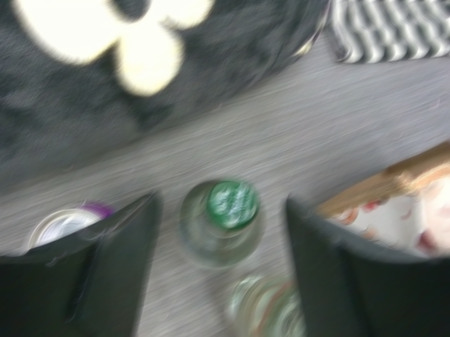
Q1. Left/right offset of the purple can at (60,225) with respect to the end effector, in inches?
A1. 4.1 in left, more or less.

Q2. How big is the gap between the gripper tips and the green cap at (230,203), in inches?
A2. It measures 0.5 in.

